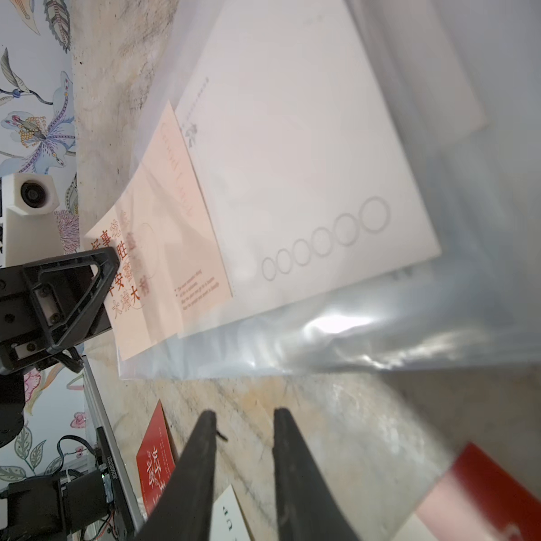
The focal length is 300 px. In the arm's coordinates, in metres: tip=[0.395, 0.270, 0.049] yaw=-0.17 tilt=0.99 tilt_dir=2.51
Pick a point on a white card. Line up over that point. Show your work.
White card: at (318, 213)
Going straight down, the gripper lands at: (320, 396)
Offset right in the picture ≈ 0.010 m
Offset up in the picture ≈ 0.064 m
Picture right, in the arm's axes = (cos(yaw), sin(yaw)) = (cos(-0.17), sin(-0.17)) = (0.986, -0.169)
Picture up, in the arm's axes = (-sin(yaw), cos(yaw)) = (0.169, 0.986)
Move = offset right × picture right + offset up × picture up = 0.010 × (0.986, -0.169) + 0.064 × (0.169, 0.986) = (0.021, 0.061) m
Target = tip + move = (0.395, 0.270) + (0.021, 0.061) = (0.416, 0.331) m
Length of the move = √(0.021² + 0.061²) = 0.065 m
Lined up before moving (within 0.02 m)? 0.065 ≥ 0.02, so no
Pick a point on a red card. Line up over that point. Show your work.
Red card: at (155, 463)
Going straight down, the gripper lands at: (320, 396)
Offset right in the picture ≈ -0.200 m
Offset up in the picture ≈ -0.150 m
Picture right, in the arm's axes = (cos(yaw), sin(yaw)) = (cos(-0.17), sin(-0.17)) = (0.986, -0.169)
Picture up, in the arm's axes = (-sin(yaw), cos(yaw)) = (0.169, 0.986)
Move = offset right × picture right + offset up × picture up = -0.200 × (0.986, -0.169) + (-0.150) × (0.169, 0.986) = (-0.223, -0.114) m
Target = tip + move = (0.395, 0.270) + (-0.223, -0.114) = (0.172, 0.156) m
Length of the move = √((-0.223)² + (-0.114)²) = 0.250 m
Lined up before moving (within 0.02 m)? 0.250 ≥ 0.02, so no
